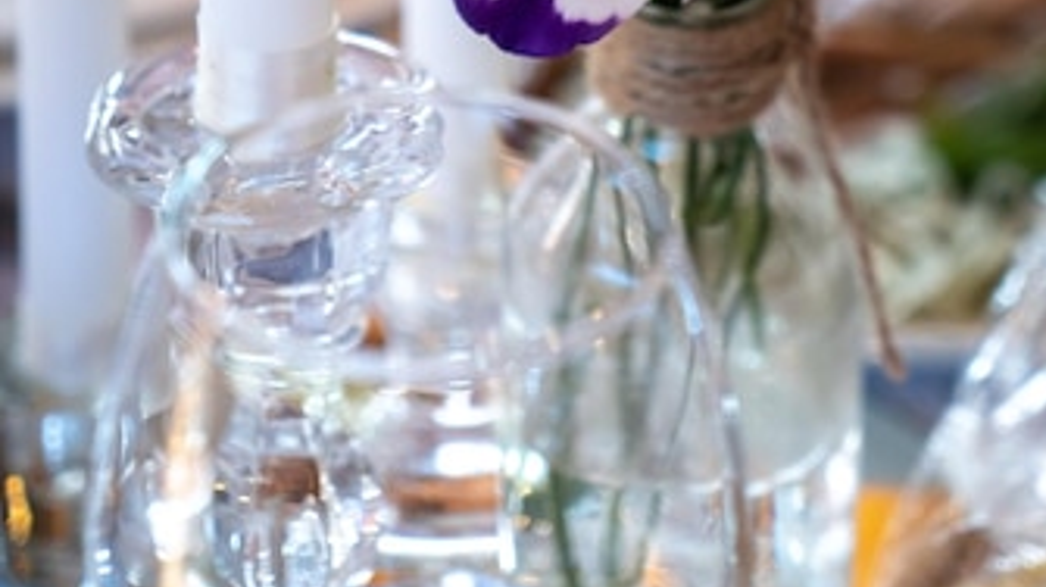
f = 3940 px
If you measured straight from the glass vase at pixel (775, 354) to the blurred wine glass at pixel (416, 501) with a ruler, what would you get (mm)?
75 mm
